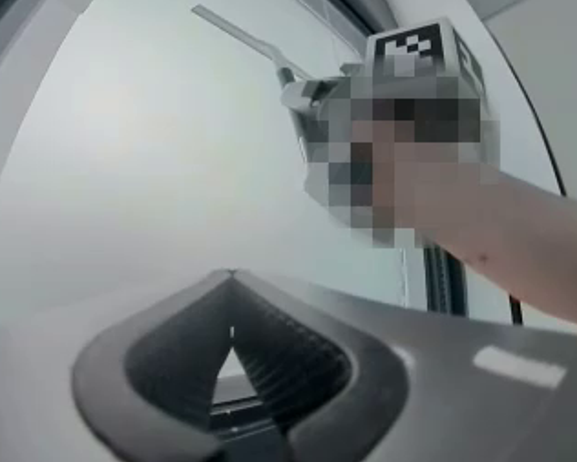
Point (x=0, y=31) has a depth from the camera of 9.8 cm.
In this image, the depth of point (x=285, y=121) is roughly 39.8 cm.
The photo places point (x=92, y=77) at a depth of 18.9 cm.
